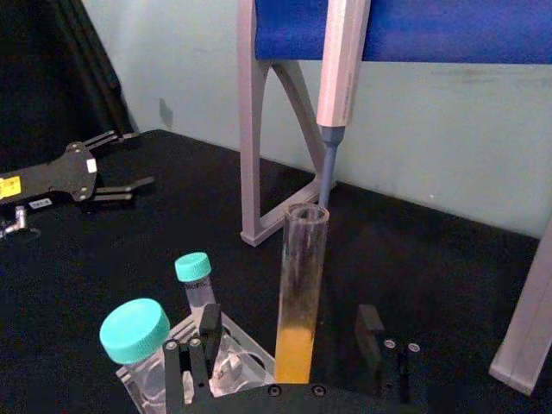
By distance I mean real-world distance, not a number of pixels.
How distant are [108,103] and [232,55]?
520 mm

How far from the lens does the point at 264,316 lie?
32.3 cm

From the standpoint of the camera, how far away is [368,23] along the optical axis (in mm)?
237

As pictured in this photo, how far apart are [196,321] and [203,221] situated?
0.874ft

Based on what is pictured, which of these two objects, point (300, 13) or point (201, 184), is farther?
point (201, 184)

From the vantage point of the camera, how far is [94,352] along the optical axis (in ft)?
1.05

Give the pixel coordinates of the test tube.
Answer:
[300,297]

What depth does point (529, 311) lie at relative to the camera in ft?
0.70

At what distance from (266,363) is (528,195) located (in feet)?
1.01

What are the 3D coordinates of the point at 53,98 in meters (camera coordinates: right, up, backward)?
(-0.555, 0.273, -0.845)

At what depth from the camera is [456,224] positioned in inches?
15.15

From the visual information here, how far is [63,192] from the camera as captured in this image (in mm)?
336

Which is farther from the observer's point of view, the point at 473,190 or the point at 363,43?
the point at 473,190

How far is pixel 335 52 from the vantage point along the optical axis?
0.760ft

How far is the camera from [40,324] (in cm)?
36.2

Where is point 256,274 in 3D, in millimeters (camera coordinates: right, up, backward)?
(-19, -74, -373)

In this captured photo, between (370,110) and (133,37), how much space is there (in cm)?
58.0

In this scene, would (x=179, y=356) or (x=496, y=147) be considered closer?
(x=179, y=356)
